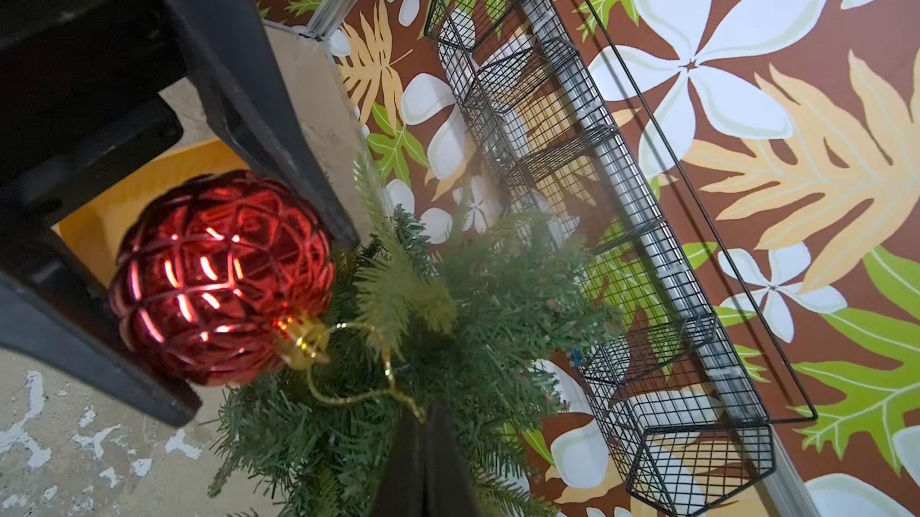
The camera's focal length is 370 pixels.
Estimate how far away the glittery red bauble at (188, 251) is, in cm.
8.6
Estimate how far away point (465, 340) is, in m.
0.223
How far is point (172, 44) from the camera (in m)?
0.107
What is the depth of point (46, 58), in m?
0.079
